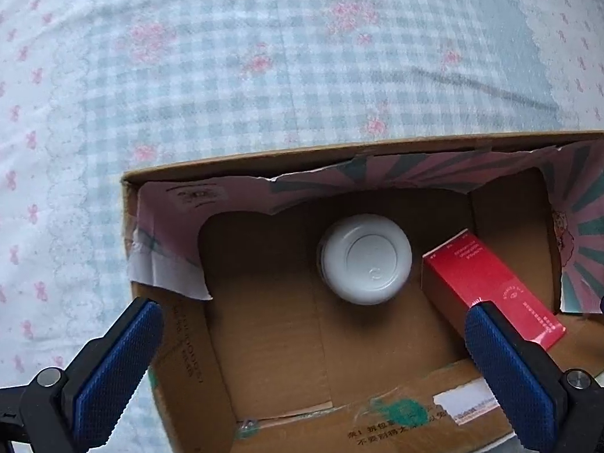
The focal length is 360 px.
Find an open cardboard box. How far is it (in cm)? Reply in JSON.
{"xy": [175, 357], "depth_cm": 15.3}
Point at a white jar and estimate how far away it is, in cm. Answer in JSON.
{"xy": [366, 258], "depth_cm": 20.4}
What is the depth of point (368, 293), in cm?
20.2
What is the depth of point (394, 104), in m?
0.265
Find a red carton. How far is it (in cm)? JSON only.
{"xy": [490, 289], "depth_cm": 20.0}
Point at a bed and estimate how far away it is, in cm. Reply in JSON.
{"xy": [199, 18], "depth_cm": 25.1}
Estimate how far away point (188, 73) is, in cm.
24.5
